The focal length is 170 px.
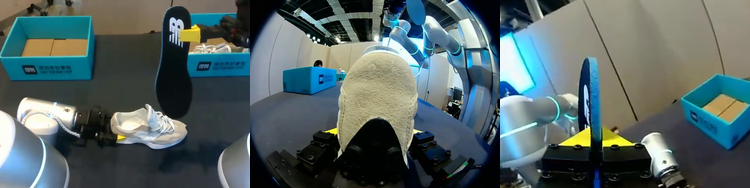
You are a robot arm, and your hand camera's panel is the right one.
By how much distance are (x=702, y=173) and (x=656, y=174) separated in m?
0.20

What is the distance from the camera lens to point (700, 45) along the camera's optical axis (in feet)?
6.53

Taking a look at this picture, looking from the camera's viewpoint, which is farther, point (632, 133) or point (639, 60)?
point (639, 60)

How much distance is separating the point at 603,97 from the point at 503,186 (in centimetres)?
218.7

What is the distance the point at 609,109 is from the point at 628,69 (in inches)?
22.22

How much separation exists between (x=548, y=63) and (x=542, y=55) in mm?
124

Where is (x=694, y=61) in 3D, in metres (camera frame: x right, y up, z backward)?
(0.936, 0.398, -2.077)

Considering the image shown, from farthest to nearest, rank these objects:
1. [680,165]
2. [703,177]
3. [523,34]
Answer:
[523,34] → [680,165] → [703,177]

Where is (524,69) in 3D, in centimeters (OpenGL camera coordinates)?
(-106.5, 22.9, -154.6)

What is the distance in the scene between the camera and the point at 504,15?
4014 millimetres

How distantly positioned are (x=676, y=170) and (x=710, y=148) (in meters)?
0.23

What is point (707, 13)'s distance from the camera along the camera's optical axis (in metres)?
1.83

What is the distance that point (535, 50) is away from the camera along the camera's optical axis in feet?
5.97

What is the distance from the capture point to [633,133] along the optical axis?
1022mm

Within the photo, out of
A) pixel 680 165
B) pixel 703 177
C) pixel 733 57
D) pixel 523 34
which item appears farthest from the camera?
pixel 733 57

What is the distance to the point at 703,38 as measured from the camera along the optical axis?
195.5 cm

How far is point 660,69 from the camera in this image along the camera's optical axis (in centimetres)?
211.9

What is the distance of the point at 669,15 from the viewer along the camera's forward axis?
6.154 feet

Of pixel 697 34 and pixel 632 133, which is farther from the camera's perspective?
pixel 697 34

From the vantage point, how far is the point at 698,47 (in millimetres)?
2004

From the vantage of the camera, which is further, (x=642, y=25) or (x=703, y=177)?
(x=642, y=25)

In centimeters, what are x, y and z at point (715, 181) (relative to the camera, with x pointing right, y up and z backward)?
(34.5, -33.2, -49.7)

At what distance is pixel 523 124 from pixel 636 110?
1907mm
